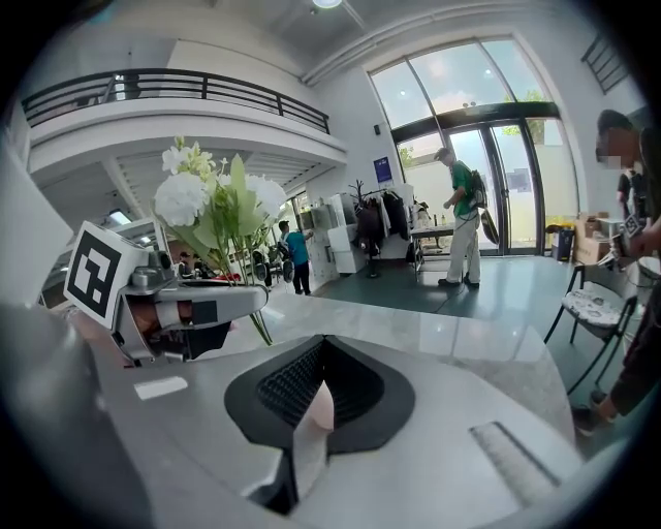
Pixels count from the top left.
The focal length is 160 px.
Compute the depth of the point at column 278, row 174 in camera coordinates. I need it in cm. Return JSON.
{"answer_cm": 340.2}

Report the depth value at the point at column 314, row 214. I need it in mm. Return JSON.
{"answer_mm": 3338}

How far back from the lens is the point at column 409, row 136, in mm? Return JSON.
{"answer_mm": 2367}

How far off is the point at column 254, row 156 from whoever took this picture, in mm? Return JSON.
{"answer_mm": 2003}

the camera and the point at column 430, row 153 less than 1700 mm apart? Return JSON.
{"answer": false}

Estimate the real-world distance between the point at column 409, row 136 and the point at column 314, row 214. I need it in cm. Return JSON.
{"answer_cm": 253.7}

